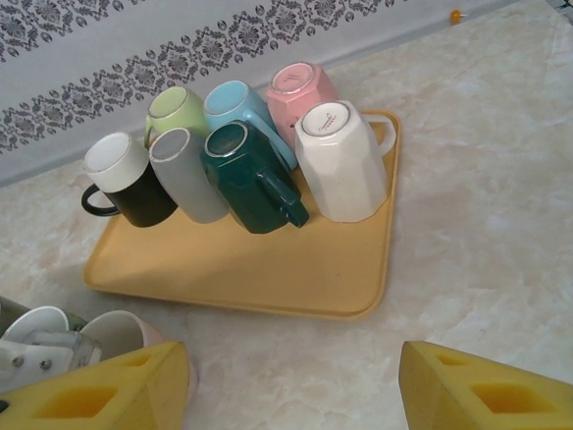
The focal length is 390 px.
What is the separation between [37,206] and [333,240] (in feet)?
1.684

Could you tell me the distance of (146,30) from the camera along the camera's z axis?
0.554m

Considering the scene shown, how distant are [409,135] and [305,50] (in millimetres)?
247

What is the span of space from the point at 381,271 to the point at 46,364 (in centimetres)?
27.2

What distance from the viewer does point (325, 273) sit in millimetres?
388

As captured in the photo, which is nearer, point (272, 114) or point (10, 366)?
point (10, 366)

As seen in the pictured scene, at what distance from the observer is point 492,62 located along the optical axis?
476 mm

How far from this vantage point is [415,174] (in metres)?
0.422

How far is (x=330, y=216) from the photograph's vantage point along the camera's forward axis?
1.355ft

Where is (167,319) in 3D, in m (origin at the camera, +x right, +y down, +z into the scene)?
(-0.131, 0.115, 0.425)

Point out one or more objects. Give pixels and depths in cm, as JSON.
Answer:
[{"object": "mug", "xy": [115, 326], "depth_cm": 33.0}, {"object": "yellow tray", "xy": [272, 269], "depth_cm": 41.3}]

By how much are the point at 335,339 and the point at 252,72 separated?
447 mm

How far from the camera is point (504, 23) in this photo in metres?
0.507

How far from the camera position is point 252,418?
0.337m

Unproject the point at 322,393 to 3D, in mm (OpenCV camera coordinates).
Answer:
(31, 152, 329)

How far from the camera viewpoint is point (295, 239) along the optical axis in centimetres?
42.4

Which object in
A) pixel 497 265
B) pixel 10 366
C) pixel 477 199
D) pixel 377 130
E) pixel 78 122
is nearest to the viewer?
pixel 10 366

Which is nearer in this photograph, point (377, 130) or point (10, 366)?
point (10, 366)
